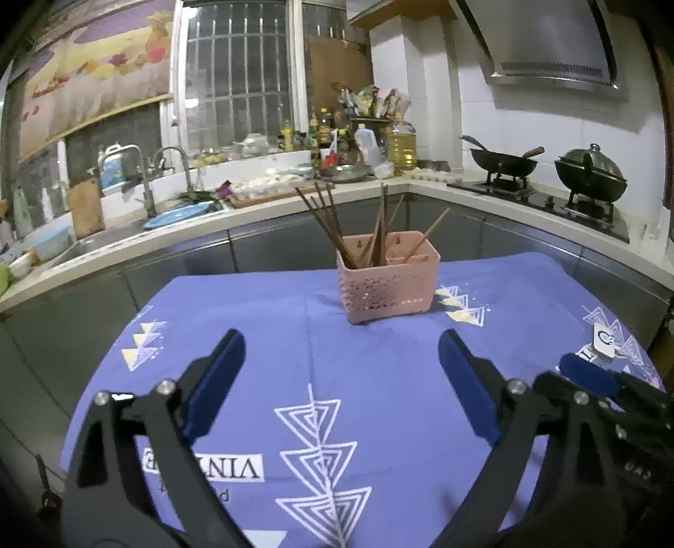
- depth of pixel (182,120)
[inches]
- 40.6 inches
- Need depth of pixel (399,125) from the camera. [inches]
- 45.4 inches
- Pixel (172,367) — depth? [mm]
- 328 millimetres
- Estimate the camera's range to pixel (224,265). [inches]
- 30.8 inches
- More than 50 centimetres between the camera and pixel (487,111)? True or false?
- true
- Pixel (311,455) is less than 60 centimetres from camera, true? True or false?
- true
